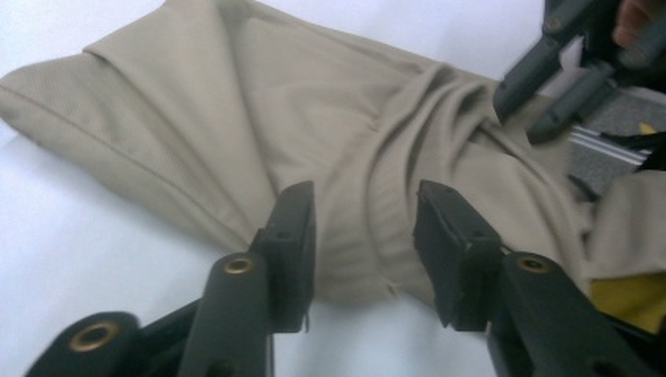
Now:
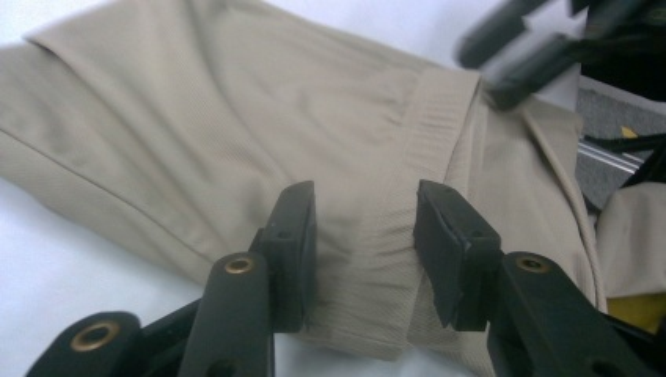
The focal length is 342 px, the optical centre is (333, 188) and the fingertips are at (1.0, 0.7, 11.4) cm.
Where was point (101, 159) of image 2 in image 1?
[147, 147]
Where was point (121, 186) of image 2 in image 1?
[166, 171]
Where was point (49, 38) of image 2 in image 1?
[103, 49]
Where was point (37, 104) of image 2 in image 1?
[97, 103]
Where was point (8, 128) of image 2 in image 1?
[77, 122]
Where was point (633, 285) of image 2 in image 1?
[631, 264]
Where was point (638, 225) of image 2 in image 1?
[635, 210]
